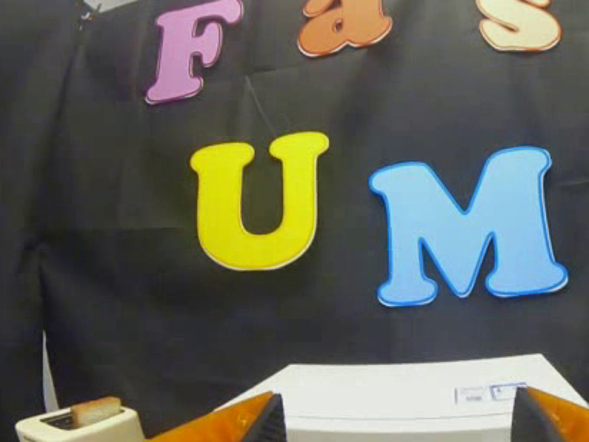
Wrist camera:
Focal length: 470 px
**The white toaster near (82, 434) closer than the point at (563, 198)?**
yes

**The point at (210, 10) closer than the point at (228, 271)?**
no

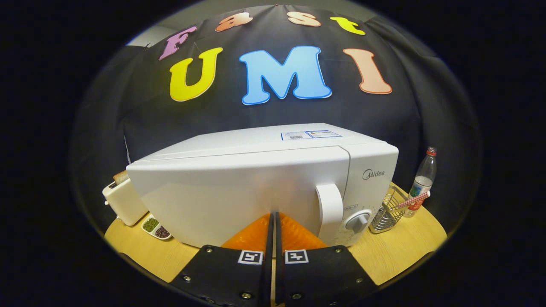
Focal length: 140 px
**The handle near (330, 211) closer than the knob near (357, 221)?**
yes

**The microwave near (264, 183) closer than the point at (190, 130)?**
yes

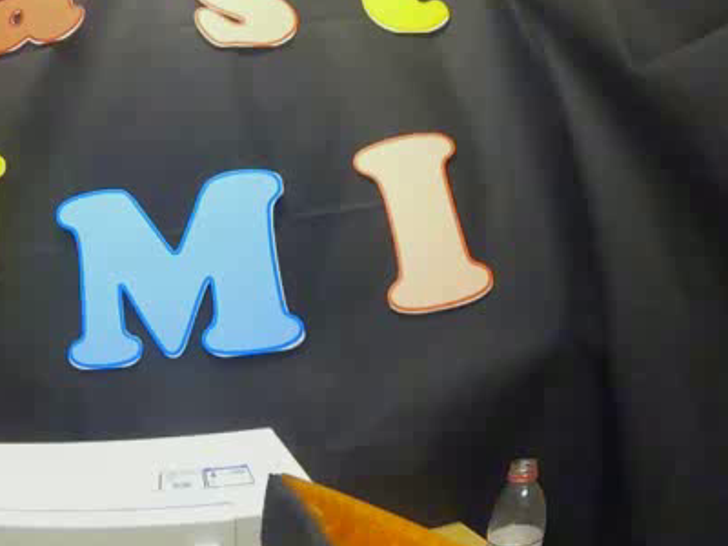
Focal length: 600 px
**The point at (290, 50) closer than the point at (48, 483)?**
no

